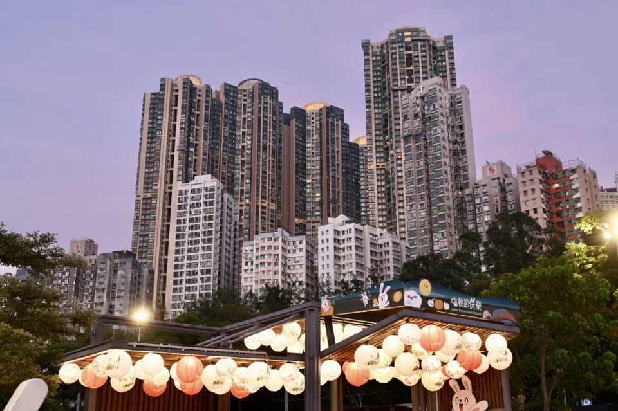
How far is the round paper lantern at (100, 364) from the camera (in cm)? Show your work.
Opposite edges: (101, 354), (101, 376)
True span ≈ 33.3 cm
Span in the image = 376 − 354 = 22 px
Focal length ≈ 580 px
Distance = focal length × true span / span in the image = 580 × 33.3 / 22 = 877.9 cm
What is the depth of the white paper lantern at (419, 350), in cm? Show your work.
Opposite edges: (412, 344), (425, 358)
True span ≈ 31.0 cm
Span in the image = √((425 − 412)² + (358 − 344)²) = 19 px
Distance = focal length × true span / span in the image = 580 × 31.0 / 19 = 946.3 cm
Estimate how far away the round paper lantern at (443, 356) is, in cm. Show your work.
Opposite edges: (434, 353), (454, 358)
True span ≈ 33.2 cm
Span in the image = √((454 − 434)² + (358 − 353)²) = 21 px
Distance = focal length × true span / span in the image = 580 × 33.2 / 21 = 917.0 cm
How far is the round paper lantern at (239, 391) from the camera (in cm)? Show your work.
Opposite edges: (231, 386), (249, 395)
True span ≈ 36.4 cm
Span in the image = √((249 − 231)² + (395 − 386)²) = 20 px
Distance = focal length × true span / span in the image = 580 × 36.4 / 20 = 1055.6 cm
